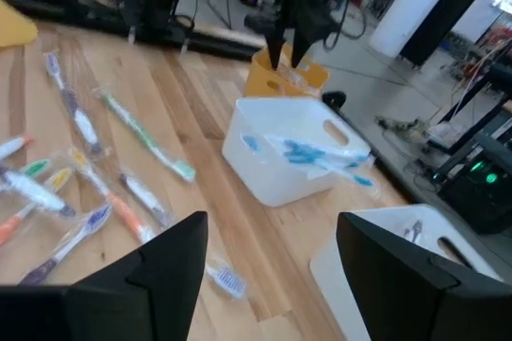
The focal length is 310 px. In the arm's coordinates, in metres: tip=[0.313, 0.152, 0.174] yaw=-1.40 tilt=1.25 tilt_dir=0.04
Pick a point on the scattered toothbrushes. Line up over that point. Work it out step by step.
Scattered toothbrushes: at (145, 137)
Spot straight below the gripper: below the picture
Error right in the picture: about -0.078 m
Error up in the picture: about 0.259 m
Picture right, in the arm's axes = (cos(yaw), sin(yaw)) = (cos(-1.40), sin(-1.40)) = (0.170, -0.985)
Picture up, in the arm's axes = (-sin(yaw), cos(yaw)) = (0.985, 0.170)
Move = error right * picture right + error up * picture up = -0.078 * (0.170, -0.985) + 0.259 * (0.985, 0.170) = (0.242, 0.121) m
Target = tip + move = (0.313, 0.152) + (0.242, 0.121) = (0.555, 0.273) m
Distance to move = sqrt(0.242^2 + 0.121^2) = 0.271 m
Lined up before moving (within 0.02 m)? 0.271 >= 0.02, so no
